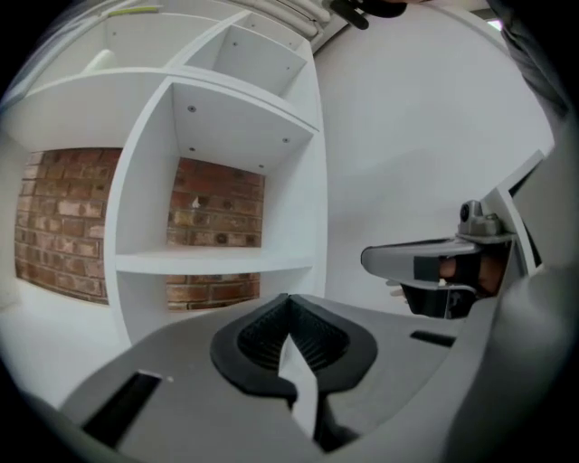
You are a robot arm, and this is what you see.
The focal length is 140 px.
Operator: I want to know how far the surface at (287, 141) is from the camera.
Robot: 25.7 centimeters
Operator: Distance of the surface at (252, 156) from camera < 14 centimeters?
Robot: no
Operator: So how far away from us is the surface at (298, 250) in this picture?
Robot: 25.7 centimeters
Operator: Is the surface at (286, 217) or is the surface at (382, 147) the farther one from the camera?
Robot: the surface at (382, 147)
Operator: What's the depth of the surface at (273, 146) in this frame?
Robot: 27.2 centimeters
